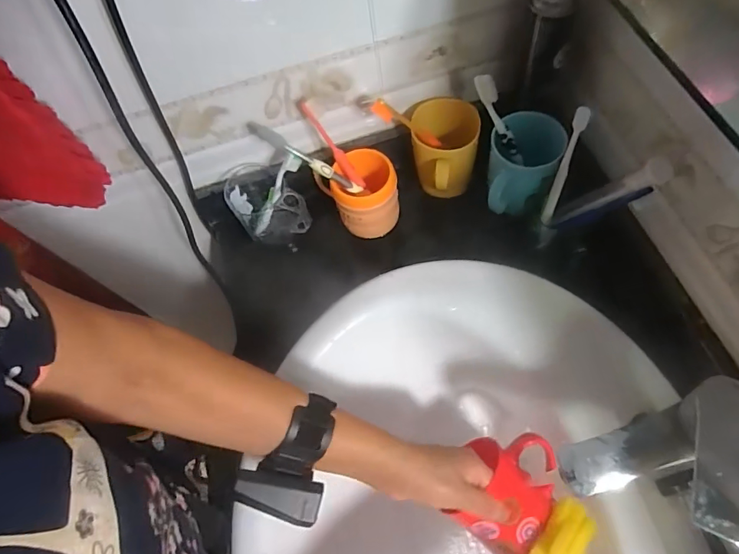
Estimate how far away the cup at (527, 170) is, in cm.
54.7
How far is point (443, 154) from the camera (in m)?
0.541
